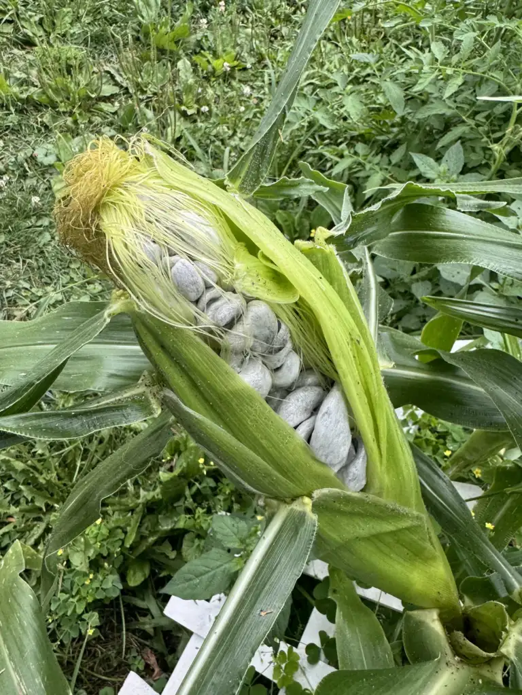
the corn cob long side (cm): 24.7
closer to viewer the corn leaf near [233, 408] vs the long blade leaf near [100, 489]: corn leaf
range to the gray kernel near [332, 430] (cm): 34.1
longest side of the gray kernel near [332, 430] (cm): 3.6
